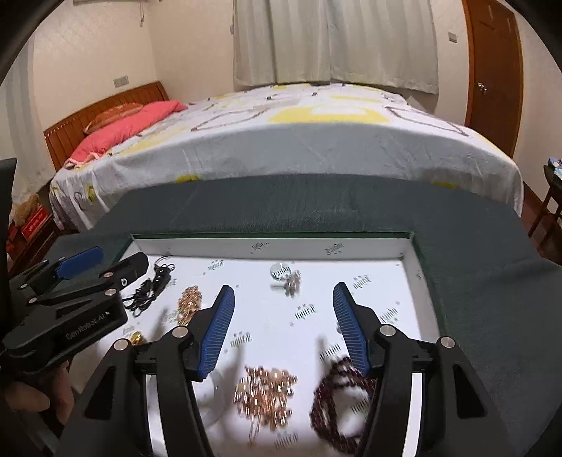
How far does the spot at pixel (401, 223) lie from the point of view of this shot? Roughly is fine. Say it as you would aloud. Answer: Twenty-six centimetres.
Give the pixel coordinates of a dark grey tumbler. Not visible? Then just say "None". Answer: None
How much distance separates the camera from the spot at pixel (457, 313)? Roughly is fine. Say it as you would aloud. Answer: Fourteen centimetres.
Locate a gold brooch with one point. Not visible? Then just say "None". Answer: (190, 304)
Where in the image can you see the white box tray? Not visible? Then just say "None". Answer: (267, 243)
